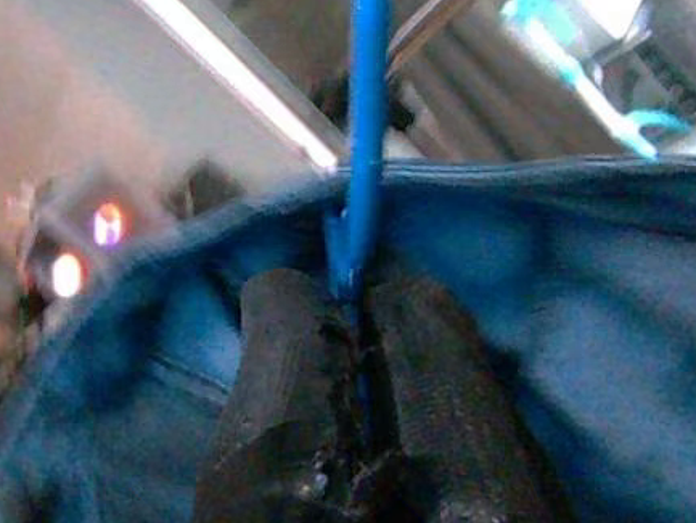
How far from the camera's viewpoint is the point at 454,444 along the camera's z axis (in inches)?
2.45

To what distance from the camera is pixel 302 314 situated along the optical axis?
0.08 m

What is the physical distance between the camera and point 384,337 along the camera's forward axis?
0.244ft

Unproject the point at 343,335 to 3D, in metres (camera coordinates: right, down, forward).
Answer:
(-0.001, 0.008, 0.075)

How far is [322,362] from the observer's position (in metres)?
0.07

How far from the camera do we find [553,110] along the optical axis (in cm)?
104.0

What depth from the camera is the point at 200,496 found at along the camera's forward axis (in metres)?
0.06

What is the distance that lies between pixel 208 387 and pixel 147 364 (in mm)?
15

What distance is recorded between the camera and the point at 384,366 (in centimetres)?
7.1

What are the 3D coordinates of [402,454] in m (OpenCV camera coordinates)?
(0.005, 0.018, 0.063)

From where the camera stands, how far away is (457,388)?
0.07 meters

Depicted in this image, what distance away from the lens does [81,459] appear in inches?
5.74

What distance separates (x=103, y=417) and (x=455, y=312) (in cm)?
10.2

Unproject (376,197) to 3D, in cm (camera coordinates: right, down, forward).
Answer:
(0.4, -0.9, 8.7)
